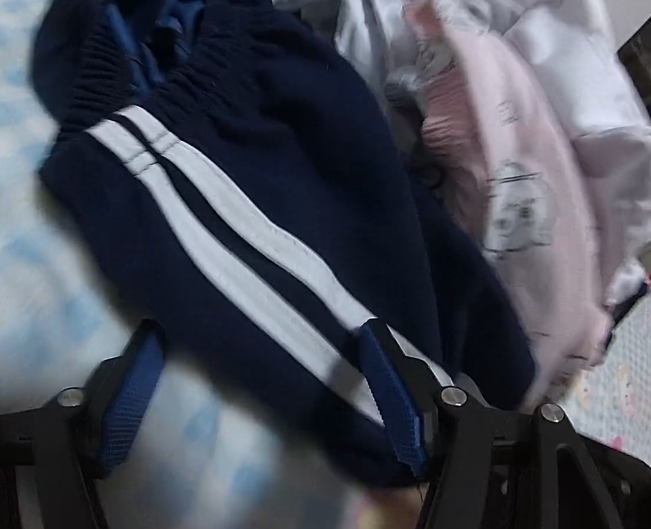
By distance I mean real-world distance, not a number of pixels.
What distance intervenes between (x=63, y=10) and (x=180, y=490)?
22.6 centimetres

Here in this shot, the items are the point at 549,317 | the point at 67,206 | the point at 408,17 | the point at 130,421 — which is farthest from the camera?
the point at 408,17

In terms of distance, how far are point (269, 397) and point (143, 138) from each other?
92 mm

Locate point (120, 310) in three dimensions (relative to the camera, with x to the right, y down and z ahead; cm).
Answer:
(-6.7, 1.7, 10.5)

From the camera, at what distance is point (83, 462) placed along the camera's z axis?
0.052m

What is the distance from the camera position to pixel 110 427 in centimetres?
6.3

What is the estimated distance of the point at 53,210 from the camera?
100 mm

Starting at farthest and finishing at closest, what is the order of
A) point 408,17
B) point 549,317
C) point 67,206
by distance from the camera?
point 408,17, point 549,317, point 67,206

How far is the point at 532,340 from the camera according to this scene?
0.146 metres

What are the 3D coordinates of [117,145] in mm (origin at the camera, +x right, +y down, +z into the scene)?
(-65, -38, 97)

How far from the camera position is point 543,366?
0.145 m

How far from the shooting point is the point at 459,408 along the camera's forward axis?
0.252 feet

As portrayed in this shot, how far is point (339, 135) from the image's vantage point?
0.411 feet

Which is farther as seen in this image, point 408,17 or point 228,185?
point 408,17

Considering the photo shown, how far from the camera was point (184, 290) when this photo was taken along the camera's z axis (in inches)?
3.83

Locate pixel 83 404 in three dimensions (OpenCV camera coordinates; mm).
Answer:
(-52, 34, 64)

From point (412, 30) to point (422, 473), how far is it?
203 millimetres

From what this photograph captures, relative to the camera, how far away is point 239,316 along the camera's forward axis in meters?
0.099

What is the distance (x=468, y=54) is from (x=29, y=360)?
212 mm

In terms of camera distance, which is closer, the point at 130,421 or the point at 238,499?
the point at 130,421

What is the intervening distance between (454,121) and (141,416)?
16.7 centimetres

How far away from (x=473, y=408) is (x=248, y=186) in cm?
9.2

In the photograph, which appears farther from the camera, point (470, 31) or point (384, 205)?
point (470, 31)
